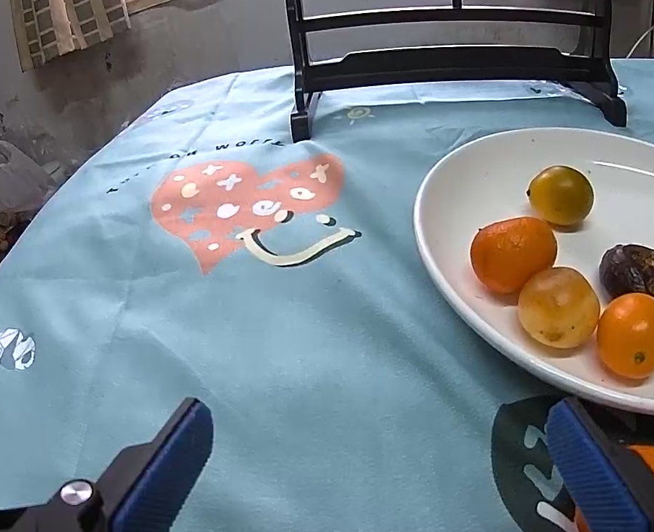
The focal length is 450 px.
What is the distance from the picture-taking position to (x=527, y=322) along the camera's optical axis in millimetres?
178

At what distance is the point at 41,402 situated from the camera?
20.8 cm

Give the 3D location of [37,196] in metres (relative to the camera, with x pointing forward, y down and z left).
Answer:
(0.935, -0.175, 0.731)

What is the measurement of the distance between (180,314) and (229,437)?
0.293ft

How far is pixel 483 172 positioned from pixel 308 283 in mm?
144

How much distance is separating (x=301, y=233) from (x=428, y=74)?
27.3 cm

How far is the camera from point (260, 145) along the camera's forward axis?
0.408 metres

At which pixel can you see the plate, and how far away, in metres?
(653,166), 0.271 metres

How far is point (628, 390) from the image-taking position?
0.157 metres

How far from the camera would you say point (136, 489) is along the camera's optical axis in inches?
2.91

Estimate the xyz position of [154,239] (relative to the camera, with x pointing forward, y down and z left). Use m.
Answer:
(0.304, -0.020, 0.125)

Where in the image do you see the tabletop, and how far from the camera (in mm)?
[306, 383], 202 mm

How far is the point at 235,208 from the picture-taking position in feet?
1.065

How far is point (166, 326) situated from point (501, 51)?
1.416 ft

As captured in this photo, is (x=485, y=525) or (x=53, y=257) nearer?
(x=485, y=525)

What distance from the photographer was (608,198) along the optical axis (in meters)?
0.273

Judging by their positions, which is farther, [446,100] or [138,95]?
[138,95]

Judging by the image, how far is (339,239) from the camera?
281 mm

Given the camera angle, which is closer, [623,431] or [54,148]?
[623,431]
